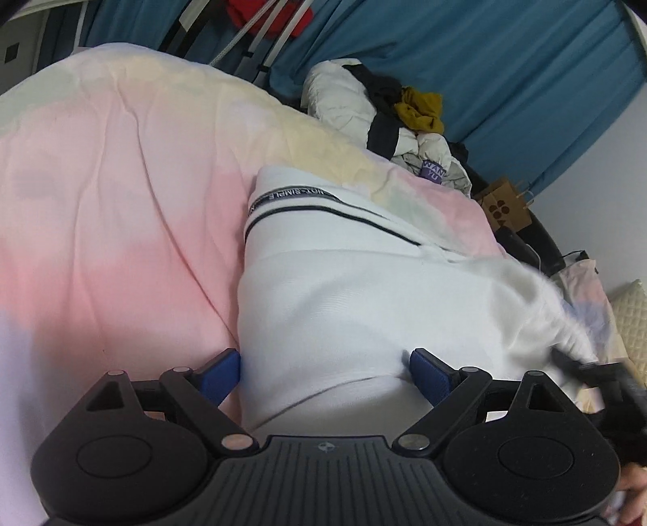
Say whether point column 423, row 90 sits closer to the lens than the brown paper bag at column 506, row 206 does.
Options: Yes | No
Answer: Yes
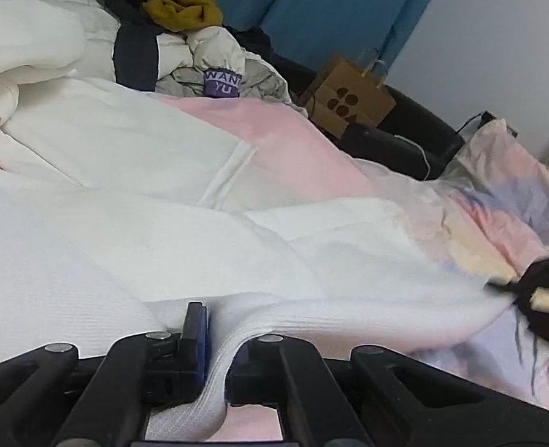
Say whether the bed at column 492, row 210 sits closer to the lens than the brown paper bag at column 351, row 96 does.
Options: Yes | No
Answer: Yes
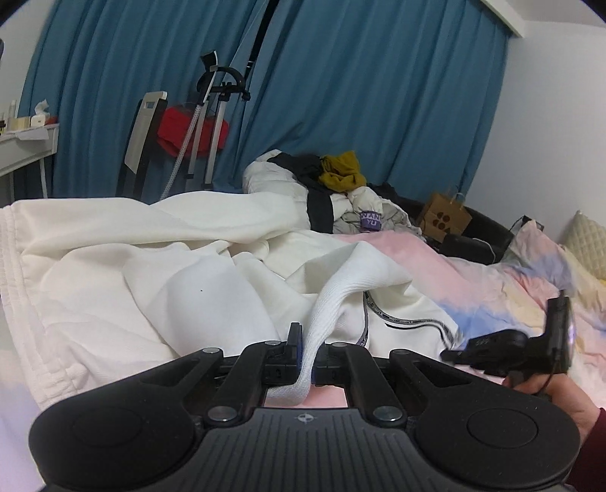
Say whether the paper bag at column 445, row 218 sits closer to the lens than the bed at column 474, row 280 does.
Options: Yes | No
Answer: No
